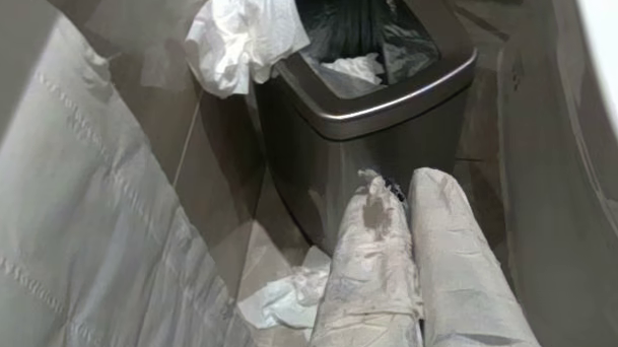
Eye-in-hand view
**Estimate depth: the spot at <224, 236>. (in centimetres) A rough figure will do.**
74

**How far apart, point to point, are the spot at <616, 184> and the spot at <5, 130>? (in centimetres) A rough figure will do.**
34

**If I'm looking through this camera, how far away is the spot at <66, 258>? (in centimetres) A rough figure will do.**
21

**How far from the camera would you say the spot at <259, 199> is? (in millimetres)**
851

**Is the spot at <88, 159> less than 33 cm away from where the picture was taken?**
yes

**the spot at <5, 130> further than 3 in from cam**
yes

